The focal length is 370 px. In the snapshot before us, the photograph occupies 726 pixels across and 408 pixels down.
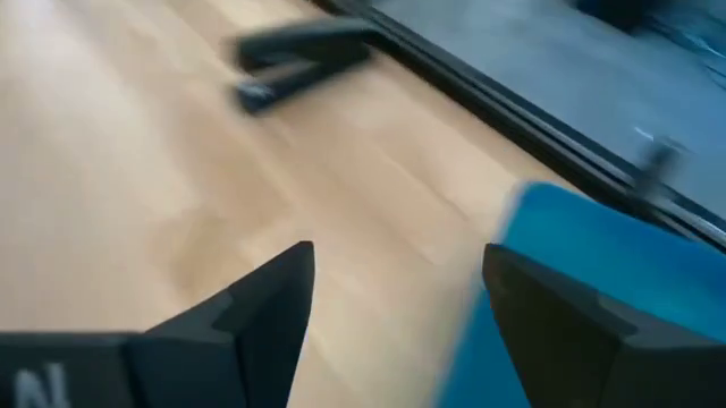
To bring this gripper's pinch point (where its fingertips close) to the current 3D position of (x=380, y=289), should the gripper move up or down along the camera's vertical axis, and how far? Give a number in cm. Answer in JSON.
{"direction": "down", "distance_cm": 3.7}

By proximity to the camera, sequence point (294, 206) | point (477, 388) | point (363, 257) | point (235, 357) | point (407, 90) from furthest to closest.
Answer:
point (407, 90) > point (294, 206) > point (363, 257) > point (477, 388) > point (235, 357)

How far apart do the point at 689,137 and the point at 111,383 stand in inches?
87.16

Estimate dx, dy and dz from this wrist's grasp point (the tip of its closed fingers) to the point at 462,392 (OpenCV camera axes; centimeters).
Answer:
(4.3, 8.5, 9.0)

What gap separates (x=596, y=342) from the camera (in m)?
0.063

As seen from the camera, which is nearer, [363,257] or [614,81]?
[363,257]

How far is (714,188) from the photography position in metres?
1.463

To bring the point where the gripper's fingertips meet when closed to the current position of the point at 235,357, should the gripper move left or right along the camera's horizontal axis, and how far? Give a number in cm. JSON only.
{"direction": "left", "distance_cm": 3.2}

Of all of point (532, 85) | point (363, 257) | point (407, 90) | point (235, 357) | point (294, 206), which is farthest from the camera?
point (532, 85)

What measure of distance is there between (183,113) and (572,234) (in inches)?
12.45

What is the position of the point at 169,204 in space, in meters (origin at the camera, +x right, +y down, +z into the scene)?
(-0.139, 0.001, 0.262)

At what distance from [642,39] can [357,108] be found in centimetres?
259.7

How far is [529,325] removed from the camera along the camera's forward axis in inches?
3.25

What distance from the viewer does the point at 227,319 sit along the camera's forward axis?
6.3cm

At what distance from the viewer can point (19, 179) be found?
0.868ft

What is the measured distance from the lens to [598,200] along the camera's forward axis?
292 millimetres

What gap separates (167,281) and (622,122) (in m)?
1.997

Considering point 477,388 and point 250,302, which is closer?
point 250,302

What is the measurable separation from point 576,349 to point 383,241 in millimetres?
191

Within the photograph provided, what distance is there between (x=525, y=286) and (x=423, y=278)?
0.161 m

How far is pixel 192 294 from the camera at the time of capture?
0.224 m

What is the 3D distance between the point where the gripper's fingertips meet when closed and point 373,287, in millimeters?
131

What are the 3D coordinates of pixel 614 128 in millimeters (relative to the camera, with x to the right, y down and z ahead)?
(1137, -336, 1648)

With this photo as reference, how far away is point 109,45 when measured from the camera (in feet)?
1.214

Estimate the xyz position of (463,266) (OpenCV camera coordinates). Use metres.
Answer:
(0.068, 0.044, 0.249)

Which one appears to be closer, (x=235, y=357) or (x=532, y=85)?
(x=235, y=357)

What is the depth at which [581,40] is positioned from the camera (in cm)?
209.3
